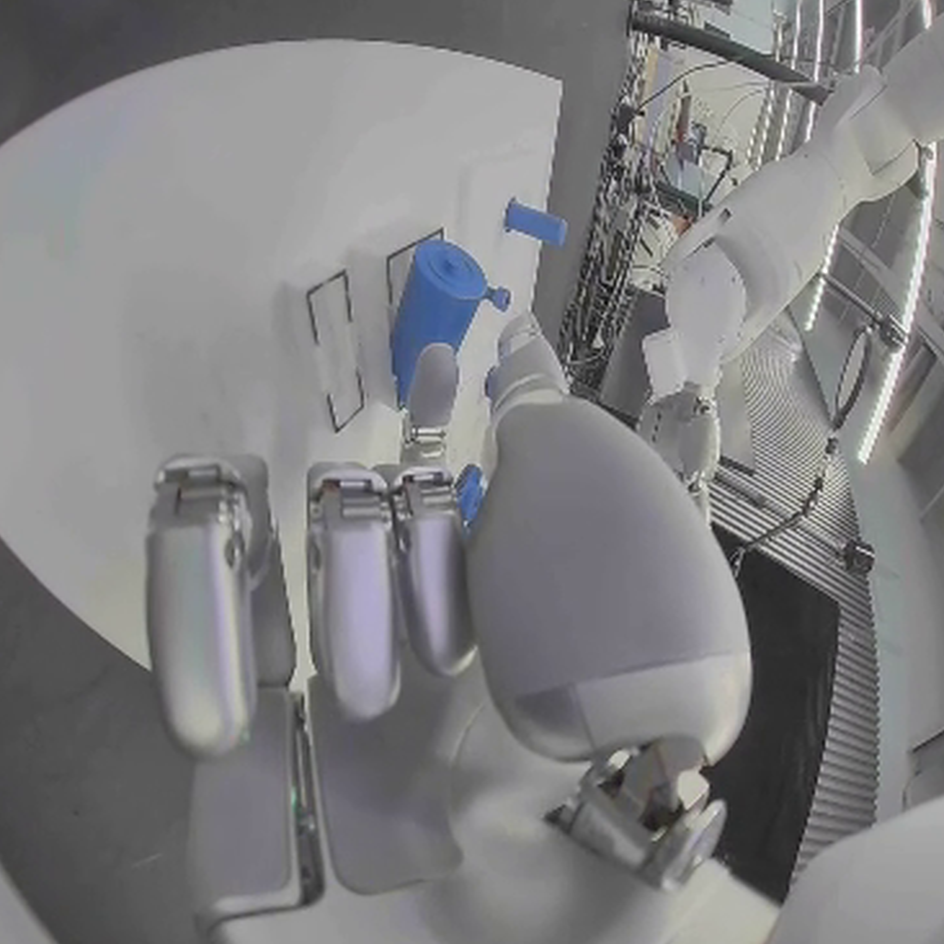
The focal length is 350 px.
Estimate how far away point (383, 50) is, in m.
0.102
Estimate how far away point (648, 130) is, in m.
0.625
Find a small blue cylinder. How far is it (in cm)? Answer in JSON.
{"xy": [444, 290], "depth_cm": 13.5}
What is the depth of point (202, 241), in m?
0.074
